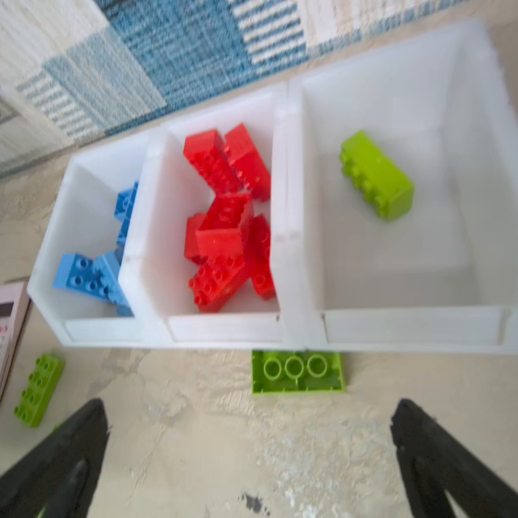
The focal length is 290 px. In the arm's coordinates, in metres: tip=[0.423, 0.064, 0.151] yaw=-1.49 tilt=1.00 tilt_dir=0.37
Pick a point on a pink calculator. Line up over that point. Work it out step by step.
Pink calculator: at (2, 310)
Spot straight below the gripper: (324, 417)
Gap right in the image ~ -0.392 m
Gap up in the image ~ 0.115 m
Image right, in the arm's axes = (cos(yaw), sin(yaw)) = (cos(-1.49), sin(-1.49)) = (0.081, -0.997)
Image up, in the arm's axes = (-sin(yaw), cos(yaw)) = (0.997, 0.081)
Move = gap right * image right + gap up * image up = -0.392 * (0.081, -0.997) + 0.115 * (0.997, 0.081) = (0.083, 0.400) m
Goal = tip + move = (0.423, 0.064) + (0.083, 0.400) = (0.506, 0.464) m
Distance to move = sqrt(0.083**2 + 0.400**2) = 0.409 m
Lined up to begin with (within 0.02 m)? 0.409 >= 0.02, so no
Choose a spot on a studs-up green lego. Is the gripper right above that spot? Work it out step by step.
Studs-up green lego: at (385, 186)
Spot straight below the gripper: (324, 417)
Gap right in the image ~ 0.068 m
Gap up in the image ~ 0.138 m
Image right, in the arm's axes = (cos(yaw), sin(yaw)) = (cos(-1.49), sin(-1.49)) = (0.081, -0.997)
Image up, in the arm's axes = (-sin(yaw), cos(yaw)) = (0.997, 0.081)
Move = gap right * image right + gap up * image up = 0.068 * (0.081, -0.997) + 0.138 * (0.997, 0.081) = (0.143, -0.057) m
Goal = tip + move = (0.423, 0.064) + (0.143, -0.057) = (0.566, 0.007) m
Distance to move = sqrt(0.143**2 + (-0.057)**2) = 0.154 m
Lined up (within 0.02 m)? 0.154 >= 0.02, so no
